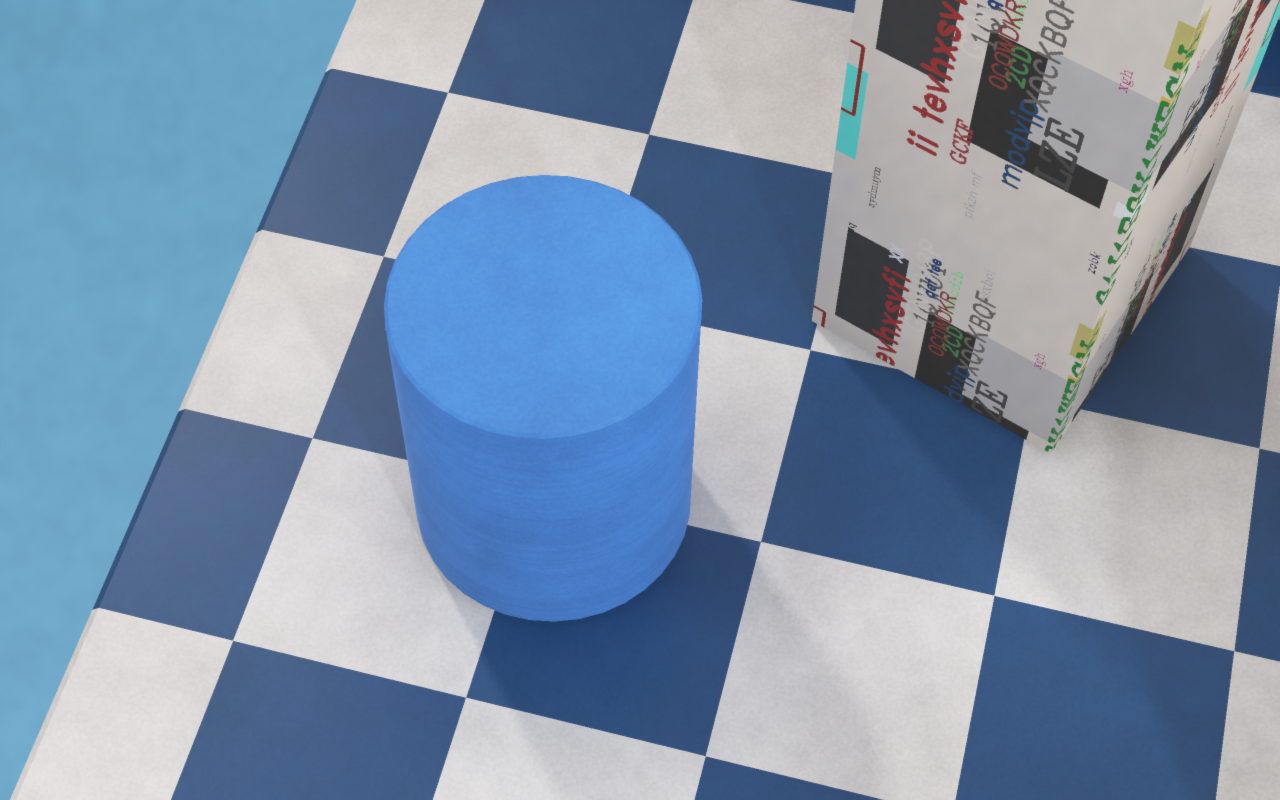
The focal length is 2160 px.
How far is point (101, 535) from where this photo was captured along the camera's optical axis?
149.2cm

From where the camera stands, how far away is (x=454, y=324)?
418 millimetres

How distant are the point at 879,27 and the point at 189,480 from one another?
0.617 ft

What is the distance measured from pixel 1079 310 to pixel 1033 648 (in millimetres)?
76

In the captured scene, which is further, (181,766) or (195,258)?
(195,258)

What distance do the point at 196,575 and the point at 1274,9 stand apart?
26.0 cm

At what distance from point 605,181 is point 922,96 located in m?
0.13

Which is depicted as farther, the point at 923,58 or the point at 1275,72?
the point at 1275,72

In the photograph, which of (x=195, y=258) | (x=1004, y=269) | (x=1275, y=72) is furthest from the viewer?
(x=195, y=258)

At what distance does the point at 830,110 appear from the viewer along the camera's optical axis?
549 mm

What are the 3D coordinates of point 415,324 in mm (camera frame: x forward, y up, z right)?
(417, 15, -43)

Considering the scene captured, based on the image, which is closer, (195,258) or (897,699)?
(897,699)

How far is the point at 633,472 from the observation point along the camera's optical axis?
0.43 metres

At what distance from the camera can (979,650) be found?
0.47 m

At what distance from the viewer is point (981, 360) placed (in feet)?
1.59

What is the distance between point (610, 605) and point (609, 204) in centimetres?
9.3

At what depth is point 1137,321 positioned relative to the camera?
1.676 feet

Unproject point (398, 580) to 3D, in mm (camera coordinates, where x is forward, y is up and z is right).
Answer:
(478, -40, -53)

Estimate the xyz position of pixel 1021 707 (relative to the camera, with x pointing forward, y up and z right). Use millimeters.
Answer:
(463, -66, 82)

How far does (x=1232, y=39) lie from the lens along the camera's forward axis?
0.41 metres

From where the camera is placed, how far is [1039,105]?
16.13 inches

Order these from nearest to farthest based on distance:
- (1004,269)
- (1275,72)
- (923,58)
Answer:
(923,58)
(1004,269)
(1275,72)
